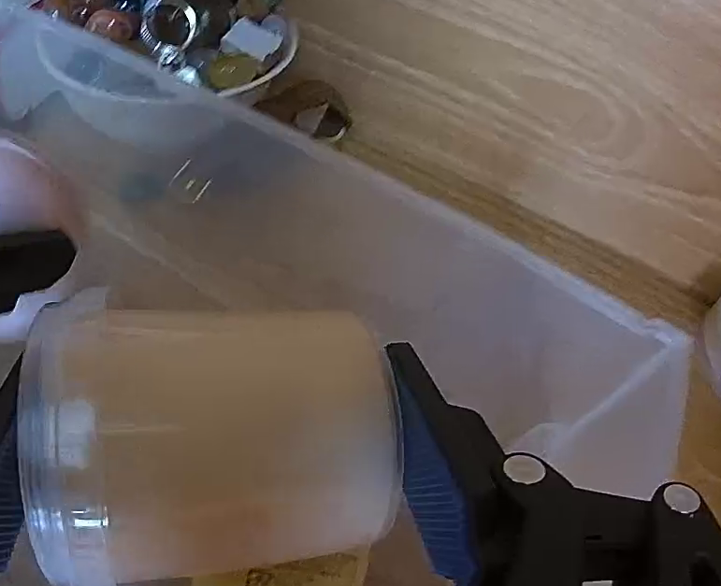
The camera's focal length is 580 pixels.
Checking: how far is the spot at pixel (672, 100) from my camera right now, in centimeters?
21.8
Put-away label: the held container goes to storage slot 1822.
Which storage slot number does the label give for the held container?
The label gives storage slot 1822.
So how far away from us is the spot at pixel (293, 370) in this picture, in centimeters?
10.8
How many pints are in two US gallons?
16 pints
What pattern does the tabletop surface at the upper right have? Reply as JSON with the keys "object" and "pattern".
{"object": "tabletop", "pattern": "wood grain"}
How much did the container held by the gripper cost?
Can't tell from the photo
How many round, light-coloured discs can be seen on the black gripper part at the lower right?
Two discs
